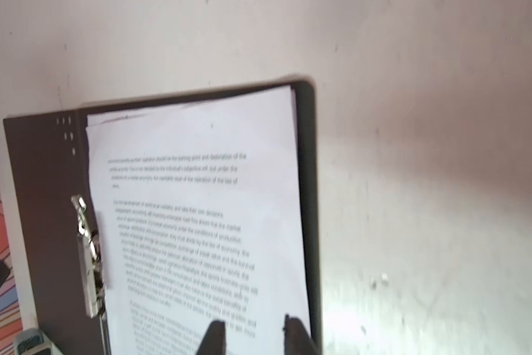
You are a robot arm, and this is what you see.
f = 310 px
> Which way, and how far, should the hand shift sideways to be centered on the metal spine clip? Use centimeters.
Approximately 15 centimetres left.
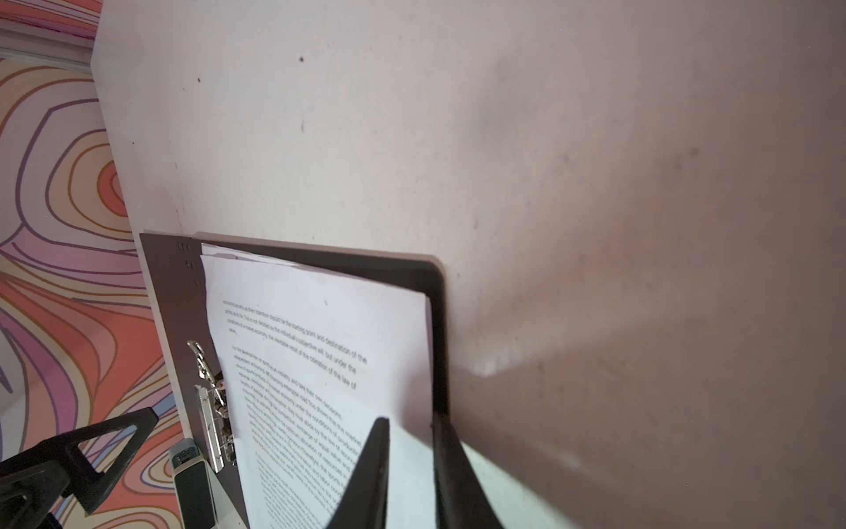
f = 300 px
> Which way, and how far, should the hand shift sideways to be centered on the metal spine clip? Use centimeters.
Approximately 16 centimetres left.
